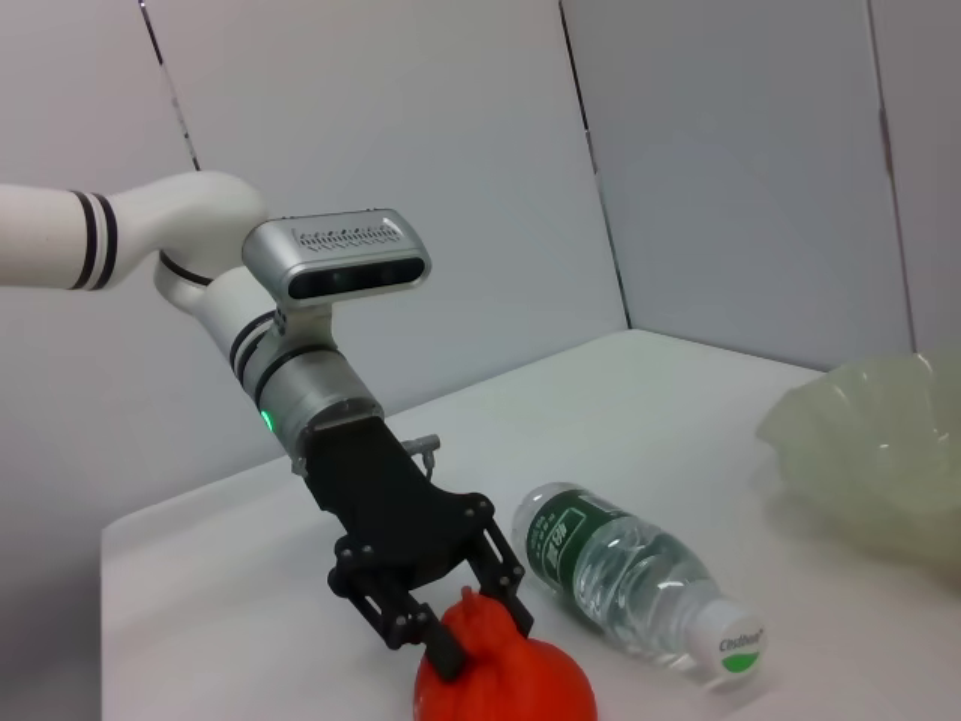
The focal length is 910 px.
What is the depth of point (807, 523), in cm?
55.4
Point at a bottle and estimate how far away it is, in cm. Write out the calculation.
Location: (632, 579)
Edges: (600, 628), (677, 540)
Apparent span = √((677 − 600)² + (628 − 540)²) = 117 px
Actual span ≈ 6.1 cm
Distance = focal length × actual span ÷ apparent span = 910 × 6.1 ÷ 117 = 47.4 cm
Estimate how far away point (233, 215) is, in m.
0.578
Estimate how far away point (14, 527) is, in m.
0.874
